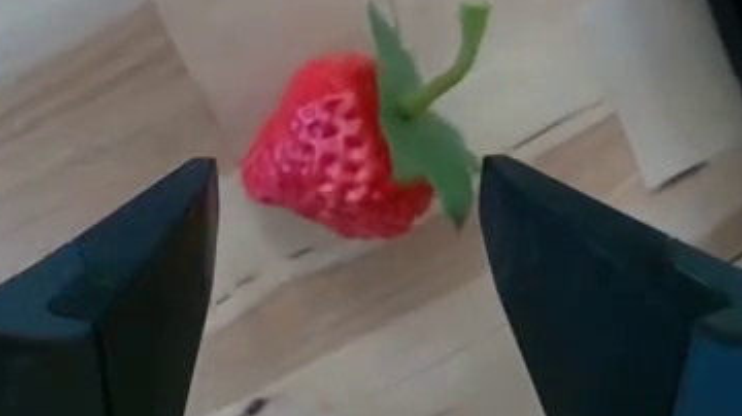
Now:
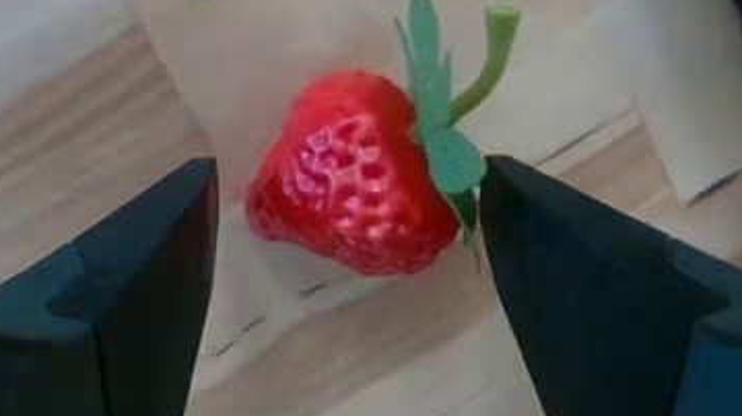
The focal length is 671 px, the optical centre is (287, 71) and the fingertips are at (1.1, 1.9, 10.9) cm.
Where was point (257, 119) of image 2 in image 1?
[259, 90]
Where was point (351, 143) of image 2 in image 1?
[335, 116]
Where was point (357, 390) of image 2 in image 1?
[342, 344]
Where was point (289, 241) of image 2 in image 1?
[279, 205]
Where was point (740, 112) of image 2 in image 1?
[710, 109]
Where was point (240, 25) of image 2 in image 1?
[245, 5]
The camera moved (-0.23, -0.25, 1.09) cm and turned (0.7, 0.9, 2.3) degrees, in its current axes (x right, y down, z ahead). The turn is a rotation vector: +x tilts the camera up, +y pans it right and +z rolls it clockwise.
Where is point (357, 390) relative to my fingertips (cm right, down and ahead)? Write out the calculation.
Match in image 1: (342, 344)
Lens distortion: small
With the camera's turn undone = (342, 344) rotated by (-0.7, -0.9, -2.3) degrees = (343, 351)
Disparity in y = 351 - 390 = -39 px
Pixels from centre = 351 - 71 = 280 px
Depth = (focal length × move down - pixels from centre × move ahead) / disparity = (671 × (-0.25) - 280 × 1.09) / (-39) = (-167.75 - 305.2) / (-39) = -472.95 / (-39) = 12.1 cm
Right of the camera = (x - centre x) × depth / focal length = (357 - 287) × 12.1 / 671 = 1.3 cm
Down from the camera = (y - centre y) × depth / focal length = (390 - 71) × 12.1 / 671 = 5.8 cm
Offset = (right, down, depth) - fingertips = (1.3, 5.8, 12.1) - (1.1, 1.9, 10.9) = (0.2, 3.9, 1.2) cm
Is that point where the fingertips would close? no
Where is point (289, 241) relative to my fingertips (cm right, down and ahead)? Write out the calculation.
Match in image 1: (279, 205)
Lens distortion: small
With the camera's turn undone = (279, 205) rotated by (-0.7, -0.9, -2.3) degrees = (274, 214)
Disparity in y = 214 - 241 = -27 px
Pixels from centre = 214 - 71 = 143 px
Depth = (focal length × move down - pixels from centre × move ahead) / disparity = (671 × (-0.25) - 143 × 1.09) / (-27) = (-167.75 - 155.87) / (-27) = -323.62 / (-27) = 12.0 cm
Right of the camera = (x - centre x) × depth / focal length = (289 - 287) × 12.0 / 671 = 0.0 cm
Down from the camera = (y - centre y) × depth / focal length = (241 - 71) × 12.0 / 671 = 3.0 cm
Offset = (right, down, depth) - fingertips = (0.0, 3.0, 12.0) - (1.1, 1.9, 10.9) = (-1.1, 1.1, 1.1) cm
Is that point where the fingertips would close? maybe
